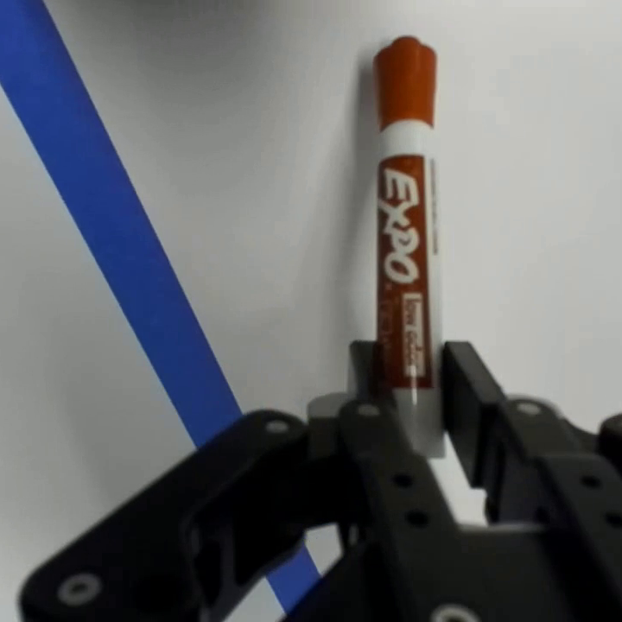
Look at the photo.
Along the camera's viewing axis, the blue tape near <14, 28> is 19 cm out.
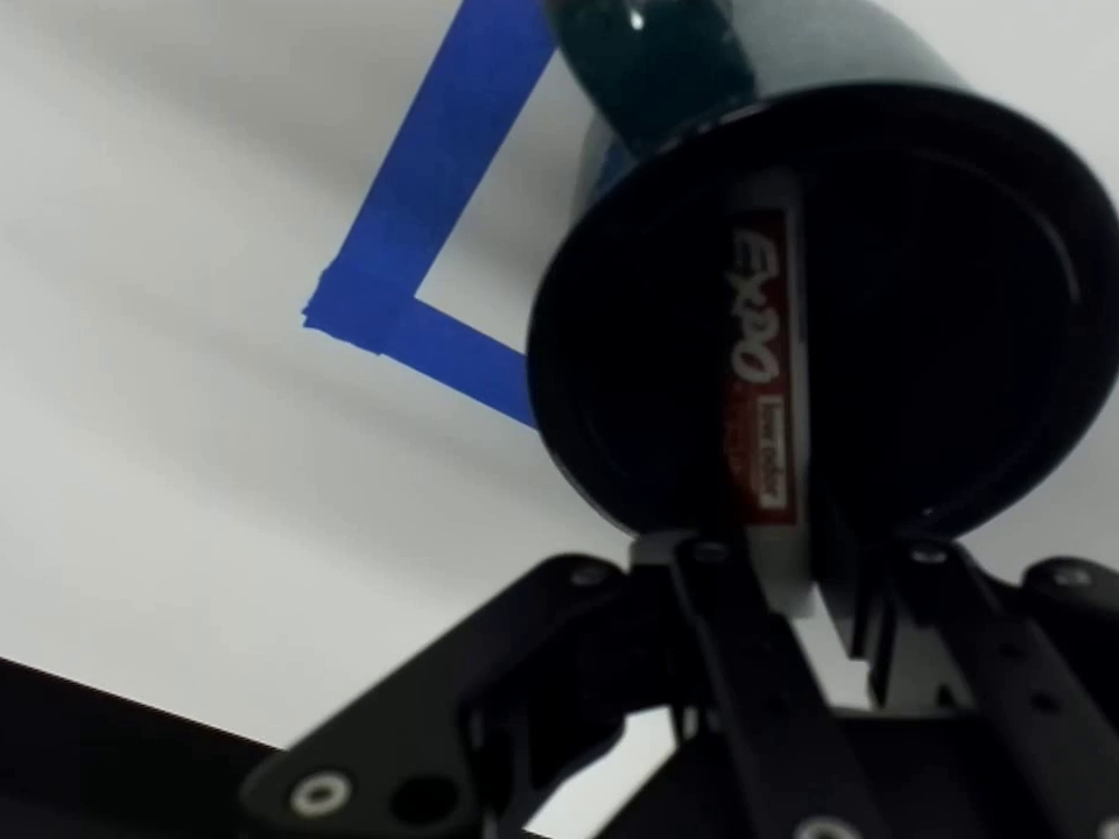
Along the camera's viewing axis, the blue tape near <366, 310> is 25 cm out.
